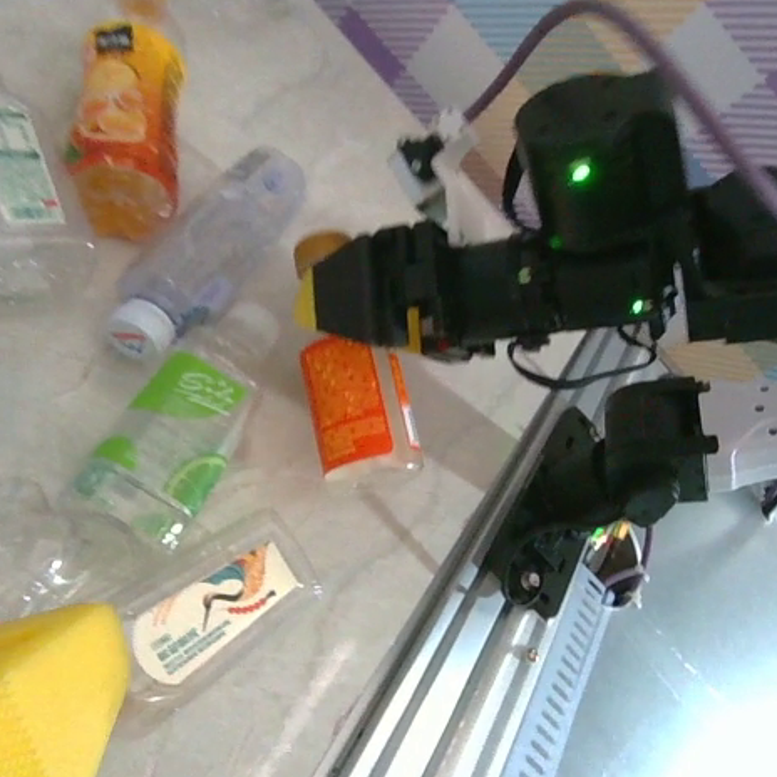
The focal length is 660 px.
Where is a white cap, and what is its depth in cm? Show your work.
Position in the image: (141, 329)
Edges: (118, 308), (161, 352)
Apparent span = sqrt((161 - 118)**2 + (352 - 308)**2) = 62 px
Real span ~ 3.2 cm
Depth = focal length * real span / apparent span = 660 * 3.2 / 62 = 34.1 cm
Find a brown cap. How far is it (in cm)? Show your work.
Position in the image: (312, 245)
Edges: (295, 264), (337, 231)
Apparent span = sqrt((337 - 295)**2 + (264 - 231)**2) = 53 px
Real span ~ 3.3 cm
Depth = focal length * real span / apparent span = 660 * 3.3 / 53 = 41.1 cm
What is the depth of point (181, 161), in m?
0.463
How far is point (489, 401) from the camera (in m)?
0.555
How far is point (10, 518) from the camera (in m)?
0.257
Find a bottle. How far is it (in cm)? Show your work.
Position in the image: (188, 278)
Edges: (174, 225), (239, 288)
Apparent span = sqrt((239 - 174)**2 + (288 - 225)**2) = 91 px
Real span ~ 5.3 cm
Depth = focal length * real span / apparent span = 660 * 5.3 / 91 = 38.4 cm
